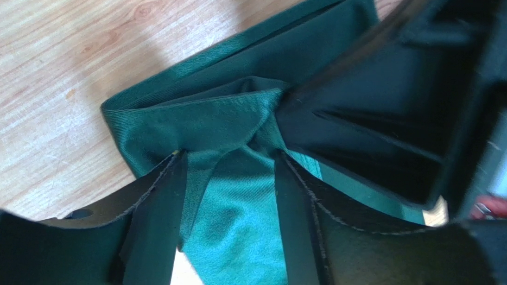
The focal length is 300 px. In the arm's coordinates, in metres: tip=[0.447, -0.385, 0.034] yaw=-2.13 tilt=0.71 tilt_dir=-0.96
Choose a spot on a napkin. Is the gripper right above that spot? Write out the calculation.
Napkin: at (231, 118)
Spot straight below the gripper: (228, 157)
Gap right in the picture ≈ -0.002 m
Gap up in the picture ≈ 0.022 m
Picture right, in the arm's axes = (cos(yaw), sin(yaw)) = (cos(-2.13), sin(-2.13)) = (-0.531, -0.848)
Picture up, in the arm's axes = (-sin(yaw), cos(yaw)) = (0.848, -0.531)
Move = gap right × picture right + gap up × picture up = -0.002 × (-0.531, -0.848) + 0.022 × (0.848, -0.531) = (0.020, -0.010) m
Goal = tip + move = (0.447, -0.385) + (0.020, -0.010) = (0.467, -0.395) m
Length of the move = √(0.020² + (-0.010)²) = 0.022 m
Lined up (within 0.02 m)? 0.022 ≥ 0.02, so no
